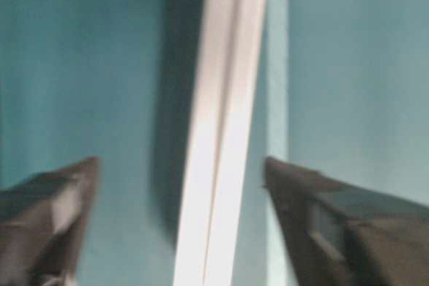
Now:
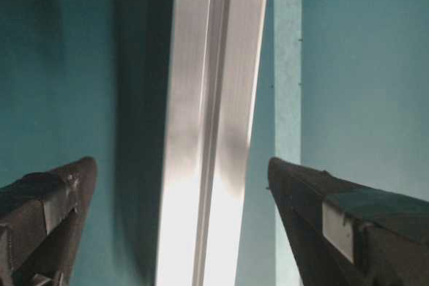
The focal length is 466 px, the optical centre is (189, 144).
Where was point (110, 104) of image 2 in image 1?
[153, 102]
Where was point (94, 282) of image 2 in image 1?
[133, 237]
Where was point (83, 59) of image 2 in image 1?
[136, 70]
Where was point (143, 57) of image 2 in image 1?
[177, 70]
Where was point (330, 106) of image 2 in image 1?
[307, 107]
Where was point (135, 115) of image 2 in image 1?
[170, 110]
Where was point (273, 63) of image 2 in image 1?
[267, 75]
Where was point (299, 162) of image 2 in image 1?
[286, 147]
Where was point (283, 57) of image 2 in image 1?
[274, 72]
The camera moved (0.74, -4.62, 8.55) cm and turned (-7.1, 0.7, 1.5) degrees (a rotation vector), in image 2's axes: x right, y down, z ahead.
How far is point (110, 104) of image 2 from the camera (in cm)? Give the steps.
Match in image 1: (153, 102)
Lens distortion: small
With the camera's turn undone = (153, 102) rotated by (7.1, -0.7, -1.5) degrees = (145, 44)
Parallax in y = 44 − 104 = -60 px
Pixels from centre = 44 − 144 = -100 px
Depth = (focal length × move down − pixels from centre × move ahead) ÷ parallax = (466 × (-4.62) − (-100) × 8.55) ÷ (-60) = (-2152.92 − (-855)) ÷ (-60) = -1297.92 ÷ (-60) = 21.6 cm
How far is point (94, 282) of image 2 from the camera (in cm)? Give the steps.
Match in image 1: (133, 237)
Lens distortion: small
With the camera's turn undone = (133, 237) rotated by (7.1, -0.7, -1.5) degrees = (130, 180)
Parallax in y = 180 − 282 = -102 px
Pixels from centre = 180 − 144 = 36 px
Depth = (focal length × move down − pixels from centre × move ahead) ÷ parallax = (466 × (-4.62) − 36 × 8.55) ÷ (-102) = (-2152.92 − 307.8) ÷ (-102) = -2460.72 ÷ (-102) = 24.1 cm
